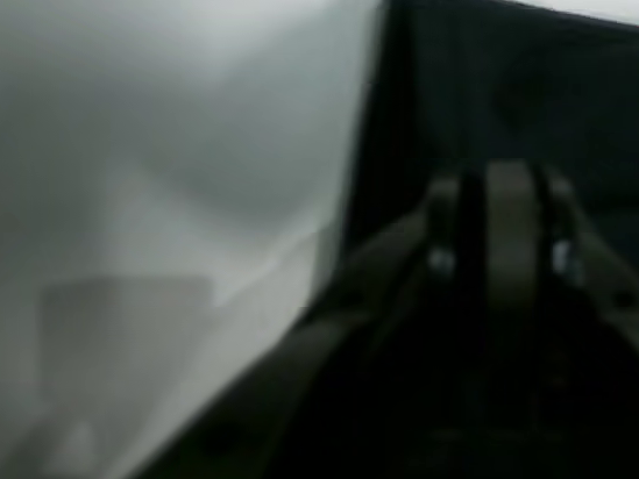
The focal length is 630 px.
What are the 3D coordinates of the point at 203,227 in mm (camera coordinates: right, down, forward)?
(-33, -4, 209)

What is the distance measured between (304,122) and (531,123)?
7.1 centimetres

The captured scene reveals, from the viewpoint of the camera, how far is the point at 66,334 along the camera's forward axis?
8.80 inches

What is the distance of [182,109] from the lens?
0.207 meters

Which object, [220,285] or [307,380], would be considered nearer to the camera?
[307,380]

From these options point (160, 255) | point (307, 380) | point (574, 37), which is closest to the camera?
point (307, 380)

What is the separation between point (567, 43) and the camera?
154 mm

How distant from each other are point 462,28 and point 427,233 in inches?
3.44

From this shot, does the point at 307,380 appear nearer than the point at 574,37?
Yes

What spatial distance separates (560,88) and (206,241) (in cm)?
11.6

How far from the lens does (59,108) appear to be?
21.7cm

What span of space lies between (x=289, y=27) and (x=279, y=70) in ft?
0.043

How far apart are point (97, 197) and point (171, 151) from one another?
2.7 centimetres

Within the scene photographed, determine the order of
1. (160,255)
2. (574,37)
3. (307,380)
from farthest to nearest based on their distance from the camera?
(160,255) → (574,37) → (307,380)

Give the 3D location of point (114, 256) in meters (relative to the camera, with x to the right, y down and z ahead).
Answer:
(-0.060, 0.005, 0.217)

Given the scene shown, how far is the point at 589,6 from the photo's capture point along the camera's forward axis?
171mm

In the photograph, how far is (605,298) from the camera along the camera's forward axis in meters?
0.079

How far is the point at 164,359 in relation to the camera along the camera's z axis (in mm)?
217

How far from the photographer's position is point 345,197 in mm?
195

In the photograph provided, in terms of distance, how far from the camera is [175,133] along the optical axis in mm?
208

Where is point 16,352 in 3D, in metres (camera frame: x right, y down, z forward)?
(-0.090, 0.034, 0.228)

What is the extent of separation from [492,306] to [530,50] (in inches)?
3.55

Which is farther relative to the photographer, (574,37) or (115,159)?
(115,159)
